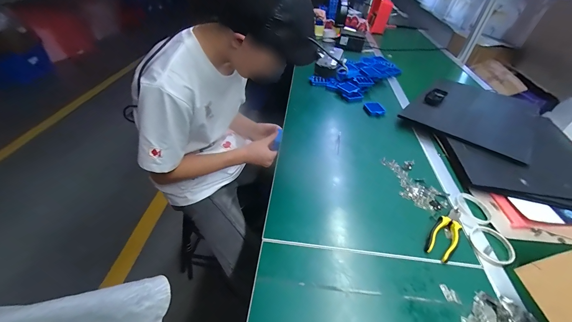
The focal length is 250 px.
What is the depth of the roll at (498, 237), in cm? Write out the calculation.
Edges: (471, 230), (512, 263)
Real span across the view ≈ 11.0 cm
Apparent span = √((512 - 471)² + (263 - 230)²) = 53 px
Distance from the camera = focal length · real span / apparent span = 250 · 11.0 / 53 = 51.9 cm
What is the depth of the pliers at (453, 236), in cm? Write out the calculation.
Edges: (455, 207), (428, 253)
Real span across the view ≈ 11.7 cm
Apparent span = √((455 - 428)² + (253 - 207)²) = 53 px
Distance from the camera = focal length · real span / apparent span = 250 · 11.7 / 53 = 55.2 cm
